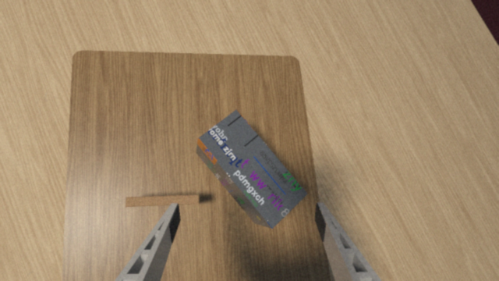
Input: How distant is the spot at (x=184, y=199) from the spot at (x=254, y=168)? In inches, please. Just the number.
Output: 3
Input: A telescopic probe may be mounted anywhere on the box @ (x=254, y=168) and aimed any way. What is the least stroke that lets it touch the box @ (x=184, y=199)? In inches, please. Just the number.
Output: 1
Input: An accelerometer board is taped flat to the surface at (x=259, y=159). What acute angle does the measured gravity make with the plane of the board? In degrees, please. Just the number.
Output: 90
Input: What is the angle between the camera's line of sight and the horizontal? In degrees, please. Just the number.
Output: 72
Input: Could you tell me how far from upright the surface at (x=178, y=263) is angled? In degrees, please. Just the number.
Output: 90
